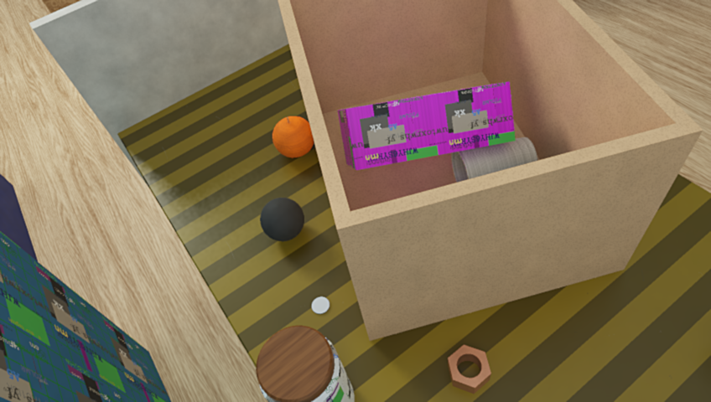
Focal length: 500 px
* **range to the jar located at (302, 368):** 16.6in
* **depth reading for pixel (6, 162):** 71.4in
* **more remote of the ball located at (282, 219) and the nut located at (474, 358):** the ball
* **distance from the nut located at (474, 358) to the ball located at (282, 219):** 10.8in
* **the jar located at (302, 368) to pixel (672, 158) dist:** 14.1in
